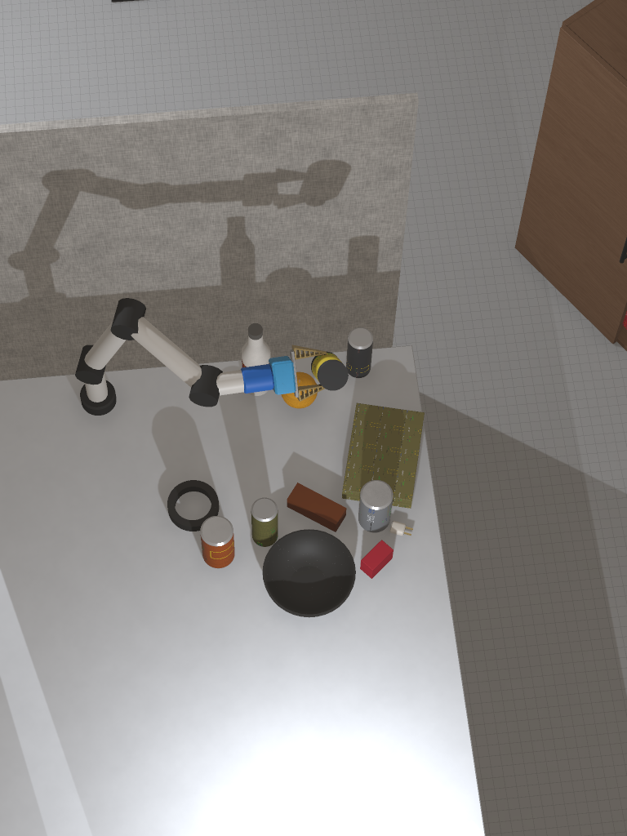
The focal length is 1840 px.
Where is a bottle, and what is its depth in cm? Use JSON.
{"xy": [330, 371], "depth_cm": 354.0}
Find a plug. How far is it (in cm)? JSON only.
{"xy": [399, 528], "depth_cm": 376.9}
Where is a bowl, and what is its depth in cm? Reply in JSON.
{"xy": [309, 573], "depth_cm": 373.6}
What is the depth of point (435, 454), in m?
4.564
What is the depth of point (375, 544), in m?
3.772
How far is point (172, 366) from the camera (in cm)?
355.1
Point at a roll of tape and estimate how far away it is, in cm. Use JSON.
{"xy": [188, 488], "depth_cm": 380.5}
